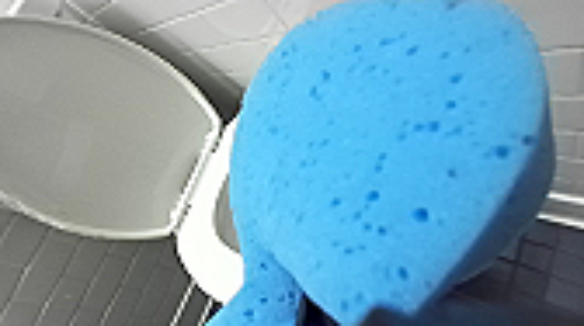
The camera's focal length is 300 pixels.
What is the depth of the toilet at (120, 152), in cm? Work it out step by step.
True size ≈ 36.0 cm
Opposite edges: (84, 233), (162, 59)
Size in pixels = sqrt((162 - 84)^2 + (233 - 59)^2) = 191 px
Depth = focal length * true size / size in pixels = 300 * 36.0 / 191 = 56.5 cm
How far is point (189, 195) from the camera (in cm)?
64.5
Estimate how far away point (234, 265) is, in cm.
50.9
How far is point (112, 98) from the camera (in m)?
0.577
